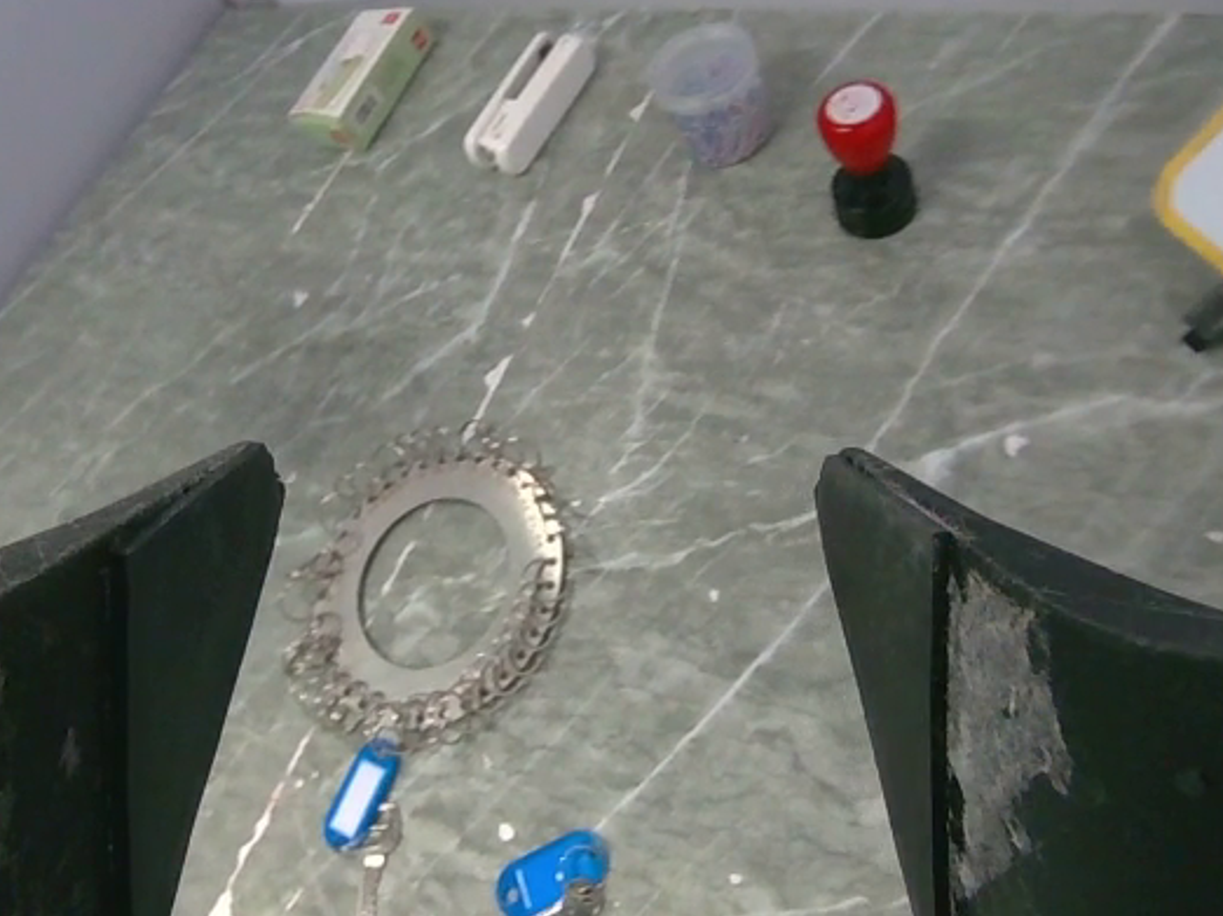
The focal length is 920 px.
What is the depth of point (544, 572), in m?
0.437
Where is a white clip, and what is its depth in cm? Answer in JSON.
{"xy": [530, 101], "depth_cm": 57.9}
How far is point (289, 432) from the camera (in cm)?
55.1
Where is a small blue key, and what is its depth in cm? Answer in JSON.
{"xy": [359, 802], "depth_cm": 40.8}
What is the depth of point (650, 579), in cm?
41.5
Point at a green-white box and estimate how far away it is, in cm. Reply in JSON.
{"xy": [354, 90], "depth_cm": 64.9}
